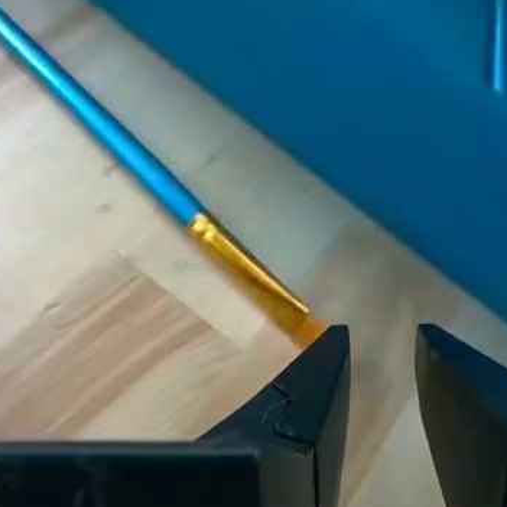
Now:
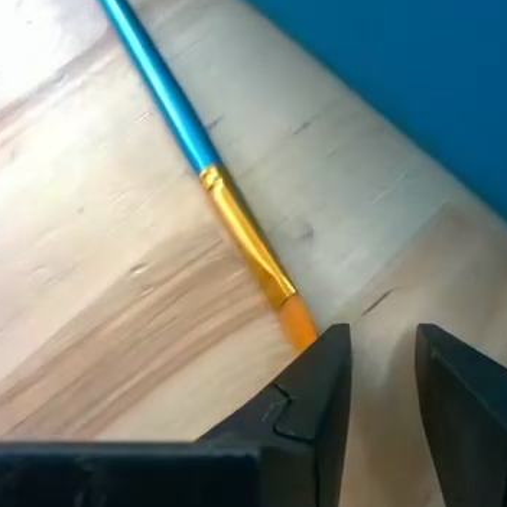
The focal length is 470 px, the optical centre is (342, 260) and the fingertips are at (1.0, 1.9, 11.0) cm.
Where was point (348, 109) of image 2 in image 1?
[251, 143]
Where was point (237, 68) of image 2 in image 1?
[145, 103]
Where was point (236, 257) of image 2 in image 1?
[157, 287]
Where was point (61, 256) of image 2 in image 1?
out of view
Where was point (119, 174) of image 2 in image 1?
[22, 214]
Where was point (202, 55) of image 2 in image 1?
[114, 86]
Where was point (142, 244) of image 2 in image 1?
[54, 284]
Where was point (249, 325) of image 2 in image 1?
[179, 349]
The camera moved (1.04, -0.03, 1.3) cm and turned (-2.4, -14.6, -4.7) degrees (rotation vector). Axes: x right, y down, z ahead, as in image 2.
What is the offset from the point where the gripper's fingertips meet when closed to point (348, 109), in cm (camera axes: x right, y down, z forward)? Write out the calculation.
In image 1: (251, 143)
Lens distortion: small
With the camera's turn undone = (251, 143) rotated by (2.4, 14.6, 4.7) degrees = (382, 121)
Shift in x = 382 - 348 = 34 px
Pixels from centre = 382 - 342 = 40 px
Depth = (focal length * move right - pixels from centre * move ahead) / shift = (470 * 1.04 - 40 * 1.3) / 34 = (488.8 - 52) / 34 = 436.8 / 34 = 12.8 cm
Right of the camera = (x - centre x) * depth / focal length = (348 - 342) * 12.8 / 470 = 0.2 cm
Down from the camera = (y - centre y) * depth / focal length = (109 - 260) * 12.8 / 470 = -4.1 cm
Offset = (right, down, depth) - fingertips = (0.2, -4.1, 12.8) - (1.0, 1.9, 11.0) = (-0.8, -6.0, 1.8) cm
Between the fingers? no
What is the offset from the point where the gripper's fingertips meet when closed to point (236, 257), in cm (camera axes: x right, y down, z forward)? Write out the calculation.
In image 1: (157, 287)
Lens distortion: small
With the camera's turn undone = (157, 287) rotated by (2.4, 14.6, 4.7) degrees = (285, 257)
Shift in x = 285 - 236 = 49 px
Pixels from centre = 285 - 342 = -57 px
Depth = (focal length * move right - pixels from centre * move ahead) / shift = (470 * 1.04 - (-57) * 1.3) / 49 = (488.8 - (-74.1)) / 49 = 562.9 / 49 = 11.5 cm
Right of the camera = (x - centre x) * depth / focal length = (236 - 342) * 11.5 / 470 = -2.6 cm
Down from the camera = (y - centre y) * depth / focal length = (257 - 260) * 11.5 / 470 = -0.1 cm
Offset = (right, down, depth) - fingertips = (-2.6, -0.1, 11.5) - (1.0, 1.9, 11.0) = (-3.6, -2.0, 0.5) cm
Between the fingers? maybe
